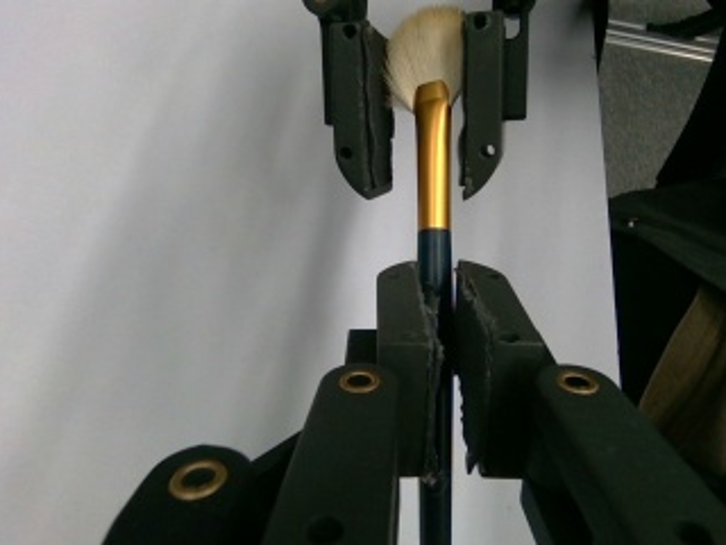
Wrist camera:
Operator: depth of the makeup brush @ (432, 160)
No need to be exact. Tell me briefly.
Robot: That's 10 centimetres.
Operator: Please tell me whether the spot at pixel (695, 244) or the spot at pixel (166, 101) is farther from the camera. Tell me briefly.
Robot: The more distant is the spot at pixel (695, 244).
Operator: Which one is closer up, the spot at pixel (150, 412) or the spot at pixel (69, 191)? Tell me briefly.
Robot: The spot at pixel (150, 412) is closest.
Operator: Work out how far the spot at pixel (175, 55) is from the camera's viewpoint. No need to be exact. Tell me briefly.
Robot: Roughly 26 centimetres from the viewpoint.
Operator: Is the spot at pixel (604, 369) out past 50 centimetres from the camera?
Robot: no
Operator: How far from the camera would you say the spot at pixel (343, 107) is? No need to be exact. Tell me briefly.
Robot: That's 11 centimetres.
